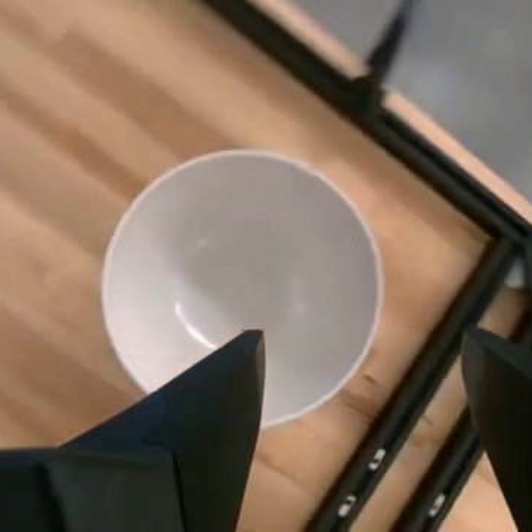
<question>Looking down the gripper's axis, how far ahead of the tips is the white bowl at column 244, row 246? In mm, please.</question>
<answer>About 225 millimetres.</answer>
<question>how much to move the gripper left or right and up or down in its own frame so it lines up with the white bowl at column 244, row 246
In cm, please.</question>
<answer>The gripper should go 6.5 centimetres to the left and 4.9 centimetres down.</answer>
